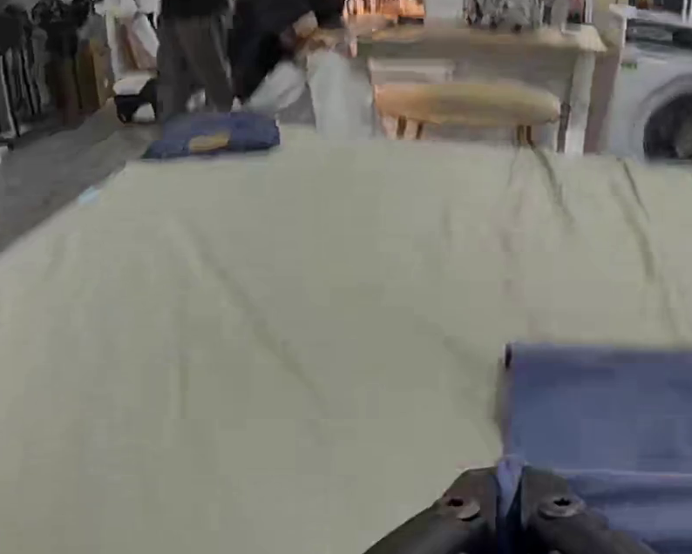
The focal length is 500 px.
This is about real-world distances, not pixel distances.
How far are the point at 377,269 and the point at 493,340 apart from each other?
175 mm

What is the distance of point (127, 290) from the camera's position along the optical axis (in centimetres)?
59.0

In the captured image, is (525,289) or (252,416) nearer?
(252,416)

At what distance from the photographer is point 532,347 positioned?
0.444 meters

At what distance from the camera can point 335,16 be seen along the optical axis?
62.55 inches

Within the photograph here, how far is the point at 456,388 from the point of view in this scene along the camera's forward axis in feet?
1.387

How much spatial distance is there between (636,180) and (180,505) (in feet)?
2.780

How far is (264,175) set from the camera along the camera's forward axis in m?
0.853

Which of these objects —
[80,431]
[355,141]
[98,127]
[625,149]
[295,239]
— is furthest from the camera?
[98,127]

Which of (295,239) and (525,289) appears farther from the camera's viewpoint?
(295,239)

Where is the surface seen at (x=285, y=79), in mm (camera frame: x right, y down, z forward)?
(-238, -673, 1659)

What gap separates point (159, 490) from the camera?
364mm

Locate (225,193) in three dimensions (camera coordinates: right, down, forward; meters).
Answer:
(-0.200, -0.130, 0.800)

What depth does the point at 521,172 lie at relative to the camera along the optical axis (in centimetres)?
82.4

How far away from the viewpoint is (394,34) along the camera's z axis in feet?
4.933

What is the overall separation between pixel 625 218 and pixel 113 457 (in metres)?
0.716

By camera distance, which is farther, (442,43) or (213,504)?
(442,43)

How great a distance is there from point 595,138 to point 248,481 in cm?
150.0

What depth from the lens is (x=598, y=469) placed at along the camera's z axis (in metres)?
0.329

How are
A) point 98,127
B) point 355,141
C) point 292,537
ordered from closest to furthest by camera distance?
point 292,537
point 355,141
point 98,127

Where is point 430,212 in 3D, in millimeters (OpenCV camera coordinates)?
(121, -93, 707)

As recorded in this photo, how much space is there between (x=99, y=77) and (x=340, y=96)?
3.807 m

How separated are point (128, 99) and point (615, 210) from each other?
145.37 inches
